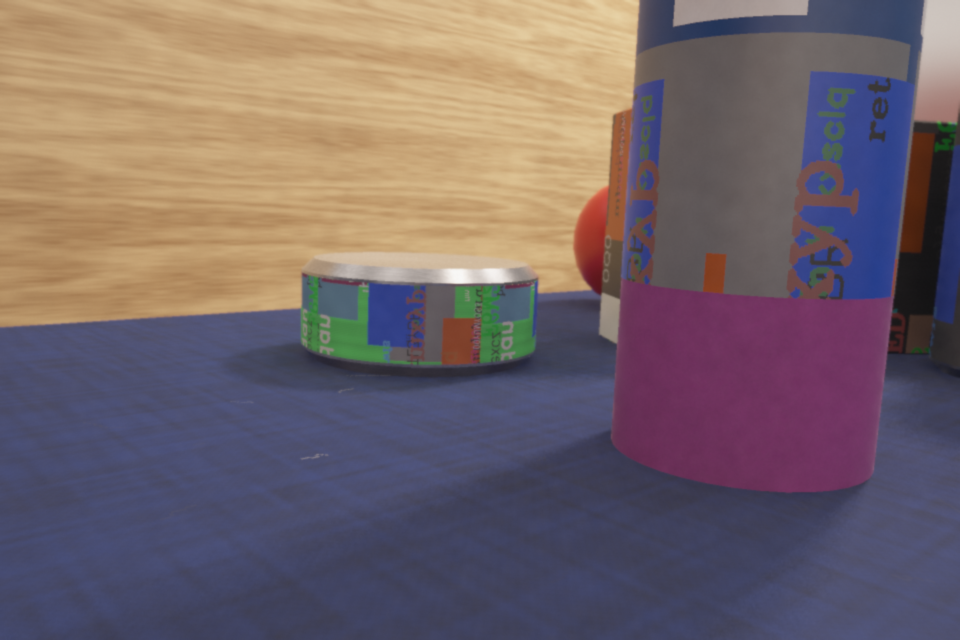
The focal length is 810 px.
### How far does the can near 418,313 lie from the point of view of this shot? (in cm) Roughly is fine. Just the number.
25

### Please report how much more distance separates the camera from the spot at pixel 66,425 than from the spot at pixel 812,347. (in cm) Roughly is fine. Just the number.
3

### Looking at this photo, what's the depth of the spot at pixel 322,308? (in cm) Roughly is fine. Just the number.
27

